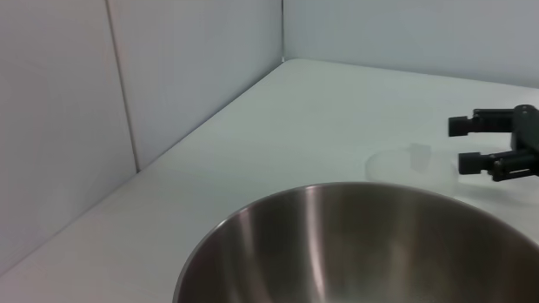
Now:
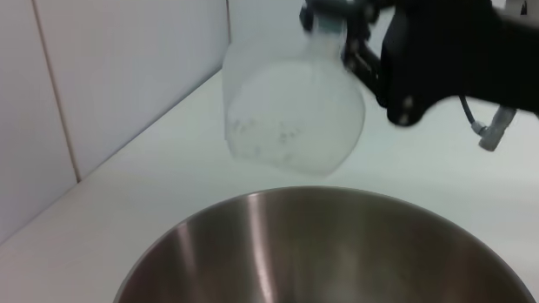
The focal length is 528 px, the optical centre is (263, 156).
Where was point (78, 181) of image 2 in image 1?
[138, 171]
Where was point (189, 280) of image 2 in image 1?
[248, 264]
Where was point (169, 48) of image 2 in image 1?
[226, 47]
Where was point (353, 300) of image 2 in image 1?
[402, 295]
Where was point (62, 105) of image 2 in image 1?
[128, 98]
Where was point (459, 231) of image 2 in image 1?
[513, 231]
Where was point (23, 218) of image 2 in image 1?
[89, 202]
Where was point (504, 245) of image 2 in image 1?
out of view
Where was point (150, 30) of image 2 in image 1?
[211, 30]
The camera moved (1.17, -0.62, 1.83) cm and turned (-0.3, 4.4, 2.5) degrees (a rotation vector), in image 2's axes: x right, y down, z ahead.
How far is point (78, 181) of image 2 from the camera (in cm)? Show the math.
Match in image 1: (138, 171)
Lens distortion: small
Without the rotation = (138, 171) rotated by (0.3, -4.4, -2.5) degrees = (95, 175)
Disparity in x = 95 - 78 = 17 px
Pixels from centre = 95 - 263 = -168 px
Depth = (focal length * move right - pixels from centre * move ahead) / disparity = (528 * 1.17 - (-168) * 1.83) / 17 = (617.76 - (-307.44)) / 17 = 925.2 / 17 = 54.4 cm
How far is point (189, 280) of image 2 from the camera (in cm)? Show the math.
Match in image 1: (248, 264)
Lens distortion: small
Without the rotation = (248, 264) rotated by (0.3, -4.4, -2.5) degrees = (212, 263)
Disparity in x = 212 - 189 = 23 px
Pixels from centre = 212 - 263 = -51 px
Depth = (focal length * move right - pixels from centre * move ahead) / disparity = (528 * 1.17 - (-51) * 1.83) / 23 = (617.76 - (-93.33)) / 23 = 711.09 / 23 = 30.9 cm
